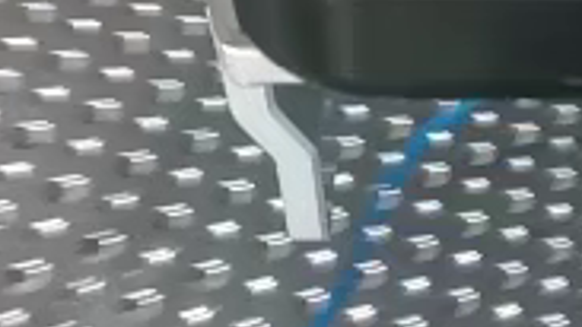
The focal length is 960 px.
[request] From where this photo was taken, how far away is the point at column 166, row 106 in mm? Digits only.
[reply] 296
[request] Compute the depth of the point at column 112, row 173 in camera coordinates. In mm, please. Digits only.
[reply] 280
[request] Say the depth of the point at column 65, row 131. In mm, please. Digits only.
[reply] 285
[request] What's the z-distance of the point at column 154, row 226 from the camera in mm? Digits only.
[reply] 273
